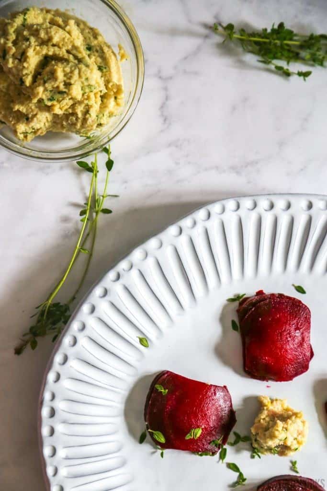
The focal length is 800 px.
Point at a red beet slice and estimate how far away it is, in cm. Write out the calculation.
Location: (188, 413)
Opposite edges: (147, 399), (232, 426)
Apparent span = √((232 − 147)² + (426 − 399)²) = 89 px
Real span ≈ 5.2 cm
Depth = focal length × real span ÷ apparent span = 800 × 5.2 ÷ 89 = 46.7 cm
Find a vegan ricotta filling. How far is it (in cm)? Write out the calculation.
Location: (278, 428)
Opposite edges: (261, 395), (292, 453)
Apparent span = √((292 − 261)² + (453 − 395)²) = 66 px
Real span ≈ 3.8 cm
Depth = focal length × real span ÷ apparent span = 800 × 3.8 ÷ 66 = 46.1 cm
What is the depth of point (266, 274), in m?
0.483
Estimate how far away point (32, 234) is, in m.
0.481
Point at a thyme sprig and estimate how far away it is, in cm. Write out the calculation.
Location: (84, 244)
Opposite edges: (34, 349), (108, 146)
Apparent span = √((108 − 34)² + (349 − 146)²) = 216 px
Real span ≈ 12.9 cm
Depth = focal length × real span ÷ apparent span = 800 × 12.9 ÷ 216 = 47.8 cm
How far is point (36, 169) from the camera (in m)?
0.480
